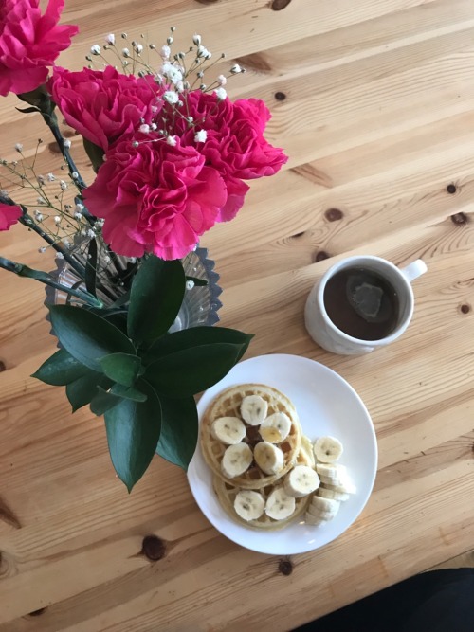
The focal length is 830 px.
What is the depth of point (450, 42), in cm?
86.3
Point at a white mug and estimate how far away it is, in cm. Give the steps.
Position in the image: (339, 336)
Edge pixels: (311, 336), (425, 264)
Span in the image = √((425 - 311)² + (336 - 264)²) = 135 px
True span ≈ 11.7 cm
Distance = focal length · true span / span in the image = 830 · 11.7 / 135 = 71.9 cm
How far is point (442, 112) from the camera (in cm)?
83.9
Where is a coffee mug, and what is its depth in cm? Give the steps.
Position in the image: (360, 298)
Edge pixels: (309, 334), (426, 266)
Span in the image = √((426 - 309)² + (334 - 266)²) = 135 px
True span ≈ 11.9 cm
Distance = focal length · true span / span in the image = 830 · 11.9 / 135 = 73.2 cm
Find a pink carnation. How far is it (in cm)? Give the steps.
Position in the image: (154, 197)
Edge pixels: (84, 199), (225, 197)
Span in the image = √((225 - 84)² + (199 - 197)²) = 141 px
True span ≈ 8.1 cm
Distance = focal length · true span / span in the image = 830 · 8.1 / 141 = 47.7 cm
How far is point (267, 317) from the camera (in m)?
0.775
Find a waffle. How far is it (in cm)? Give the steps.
Position in the image: (252, 434)
Edge pixels: (244, 384), (255, 489)
Span in the image = √((255 - 244)² + (489 - 384)²) = 106 px
True span ≈ 9.2 cm
Distance = focal length · true span / span in the image = 830 · 9.2 / 106 = 72.0 cm
